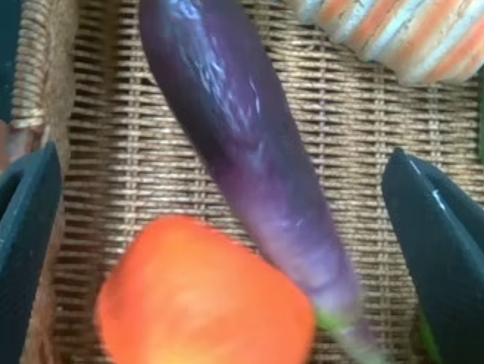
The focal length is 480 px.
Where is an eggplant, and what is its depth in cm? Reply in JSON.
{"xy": [203, 46], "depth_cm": 16.4}
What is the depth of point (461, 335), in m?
0.096
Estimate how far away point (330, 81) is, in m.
0.231
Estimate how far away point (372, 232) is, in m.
0.224
